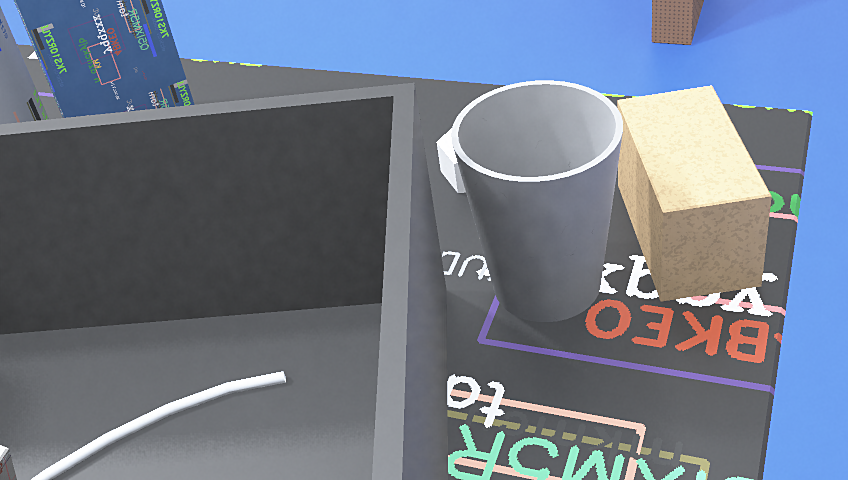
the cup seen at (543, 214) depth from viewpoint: 444 millimeters
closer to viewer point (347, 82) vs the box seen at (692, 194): the box seen at (692, 194)
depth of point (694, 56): 2140 millimeters
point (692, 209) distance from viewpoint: 462 millimeters
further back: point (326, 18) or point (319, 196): point (326, 18)
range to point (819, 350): 1536 millimeters
